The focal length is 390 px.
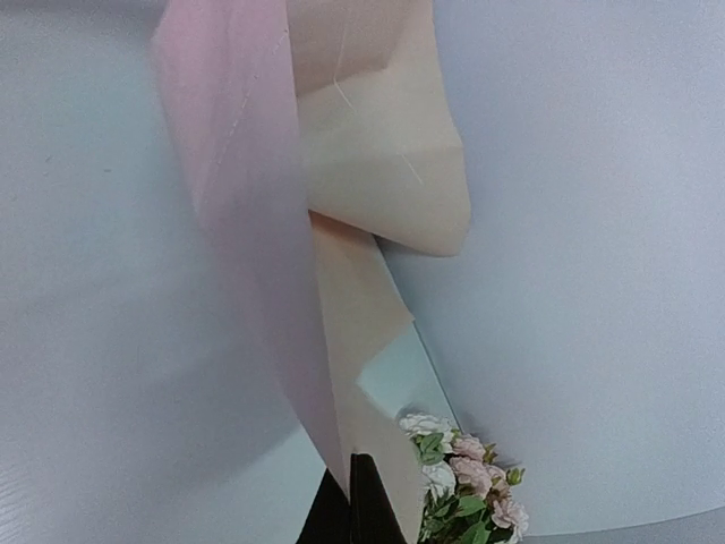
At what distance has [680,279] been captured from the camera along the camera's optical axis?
0.38 metres

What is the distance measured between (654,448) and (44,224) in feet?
2.64

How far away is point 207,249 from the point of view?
0.38 metres

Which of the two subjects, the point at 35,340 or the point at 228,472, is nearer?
the point at 35,340

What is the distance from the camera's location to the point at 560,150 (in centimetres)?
43.6

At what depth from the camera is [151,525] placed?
24.0 cm

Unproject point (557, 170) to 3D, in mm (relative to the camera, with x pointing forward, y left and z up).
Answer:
(445, -263, 132)

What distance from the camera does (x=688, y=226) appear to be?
0.36m

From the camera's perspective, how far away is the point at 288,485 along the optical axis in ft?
1.14

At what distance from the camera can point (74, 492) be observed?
8.19 inches

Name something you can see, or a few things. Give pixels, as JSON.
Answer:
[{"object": "paper", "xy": [351, 170]}]

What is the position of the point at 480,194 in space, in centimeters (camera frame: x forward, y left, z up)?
(51.6, -17.6, 10.9)

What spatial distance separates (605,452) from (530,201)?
41.2cm

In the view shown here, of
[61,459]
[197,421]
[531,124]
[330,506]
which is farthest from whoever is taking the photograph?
[531,124]

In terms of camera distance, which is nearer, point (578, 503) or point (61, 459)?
point (61, 459)

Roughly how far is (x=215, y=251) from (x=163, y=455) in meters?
0.21

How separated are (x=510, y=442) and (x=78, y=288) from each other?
2.115ft

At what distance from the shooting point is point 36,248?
24.8cm
